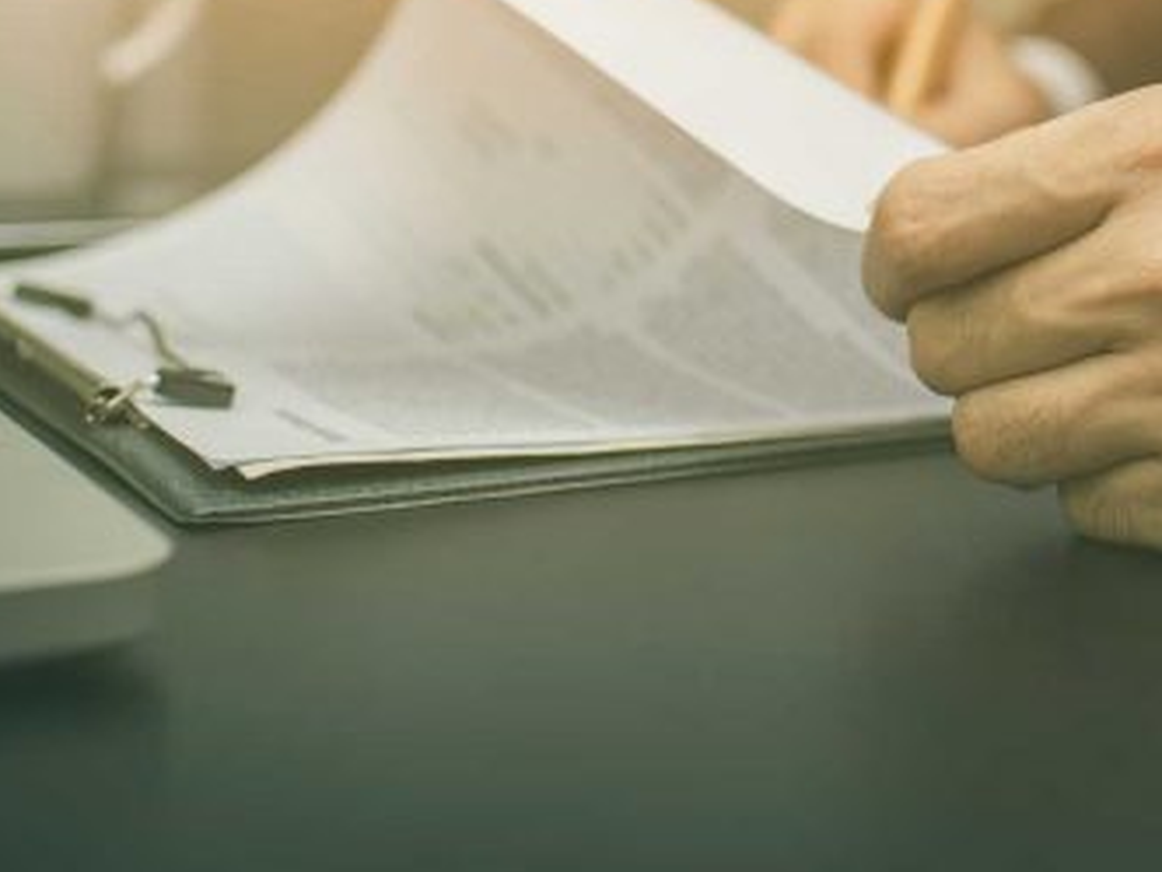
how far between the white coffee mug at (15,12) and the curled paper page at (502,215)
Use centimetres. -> 32.2 cm
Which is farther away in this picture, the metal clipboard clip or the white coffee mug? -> The white coffee mug
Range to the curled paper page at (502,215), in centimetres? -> 73.7 cm
